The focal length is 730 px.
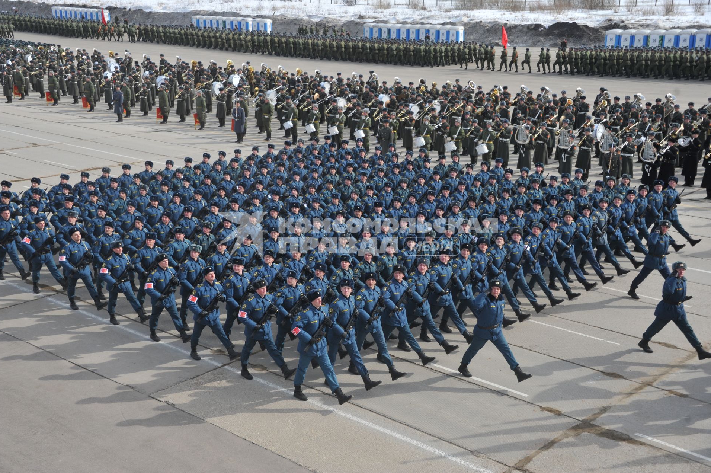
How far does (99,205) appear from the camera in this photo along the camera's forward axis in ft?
49.4

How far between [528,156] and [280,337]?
14.2 meters

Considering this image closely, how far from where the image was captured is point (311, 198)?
16.0 metres

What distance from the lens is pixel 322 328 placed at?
9.88m

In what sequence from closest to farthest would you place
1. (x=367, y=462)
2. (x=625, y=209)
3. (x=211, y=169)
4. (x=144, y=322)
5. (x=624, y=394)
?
(x=367, y=462)
(x=624, y=394)
(x=144, y=322)
(x=625, y=209)
(x=211, y=169)

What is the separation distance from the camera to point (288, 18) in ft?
232

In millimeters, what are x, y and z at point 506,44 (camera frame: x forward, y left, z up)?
(47002, -9765, 12356)

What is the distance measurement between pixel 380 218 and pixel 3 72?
30.4 metres

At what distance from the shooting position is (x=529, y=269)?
42.9 feet

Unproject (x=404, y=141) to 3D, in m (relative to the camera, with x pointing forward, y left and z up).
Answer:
(25.66, -1.74, 3.33)

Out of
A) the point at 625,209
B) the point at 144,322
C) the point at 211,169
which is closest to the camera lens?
the point at 144,322

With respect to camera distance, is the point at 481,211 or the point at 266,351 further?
the point at 481,211

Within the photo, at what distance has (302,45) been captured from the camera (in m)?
49.7

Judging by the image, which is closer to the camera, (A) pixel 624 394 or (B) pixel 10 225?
(A) pixel 624 394

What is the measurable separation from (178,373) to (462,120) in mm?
16409

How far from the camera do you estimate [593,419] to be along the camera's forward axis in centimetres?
956

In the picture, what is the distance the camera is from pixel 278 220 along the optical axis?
1462 cm

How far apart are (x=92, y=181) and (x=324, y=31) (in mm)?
43381

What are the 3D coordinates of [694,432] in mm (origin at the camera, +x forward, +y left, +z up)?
(9212, -4288, -2478)

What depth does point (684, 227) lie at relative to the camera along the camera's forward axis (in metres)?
18.0

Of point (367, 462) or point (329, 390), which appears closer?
point (367, 462)

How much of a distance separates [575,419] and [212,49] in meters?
50.5

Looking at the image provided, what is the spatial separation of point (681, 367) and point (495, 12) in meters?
62.4
